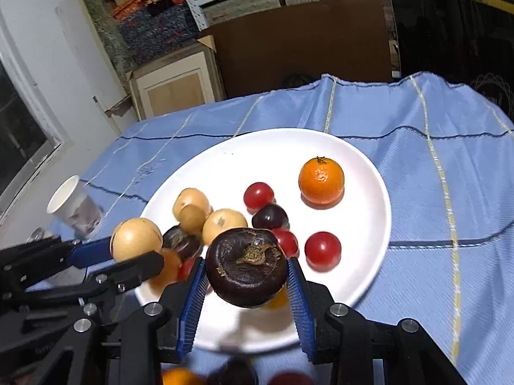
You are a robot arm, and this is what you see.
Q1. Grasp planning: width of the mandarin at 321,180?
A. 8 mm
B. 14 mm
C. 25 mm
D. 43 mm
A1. D.

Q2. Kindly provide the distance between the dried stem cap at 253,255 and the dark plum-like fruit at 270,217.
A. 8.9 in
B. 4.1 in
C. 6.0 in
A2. B.

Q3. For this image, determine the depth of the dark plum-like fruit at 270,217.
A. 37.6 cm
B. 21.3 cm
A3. B.

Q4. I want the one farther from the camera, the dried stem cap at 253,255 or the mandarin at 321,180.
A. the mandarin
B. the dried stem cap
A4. A.

